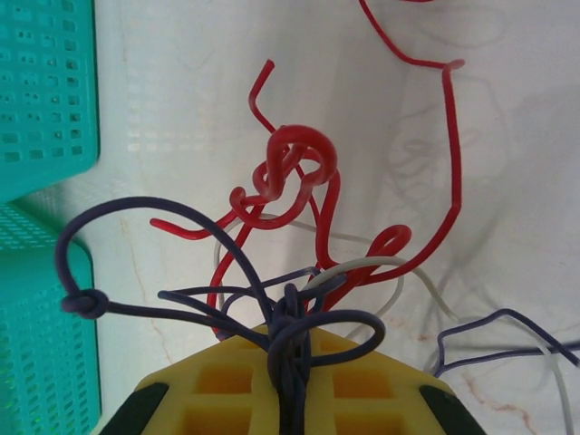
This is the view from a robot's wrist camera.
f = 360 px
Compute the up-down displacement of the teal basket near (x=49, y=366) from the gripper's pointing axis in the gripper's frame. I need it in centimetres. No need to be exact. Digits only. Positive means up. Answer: -15
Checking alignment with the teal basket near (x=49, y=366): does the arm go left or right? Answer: left
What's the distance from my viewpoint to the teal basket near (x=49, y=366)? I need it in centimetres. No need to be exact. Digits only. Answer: 27
